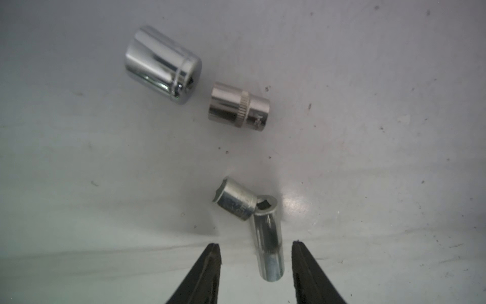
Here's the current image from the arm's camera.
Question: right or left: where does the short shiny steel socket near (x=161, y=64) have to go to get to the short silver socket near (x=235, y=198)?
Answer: Right.

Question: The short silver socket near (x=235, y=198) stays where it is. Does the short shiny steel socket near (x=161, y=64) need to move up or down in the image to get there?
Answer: Down.

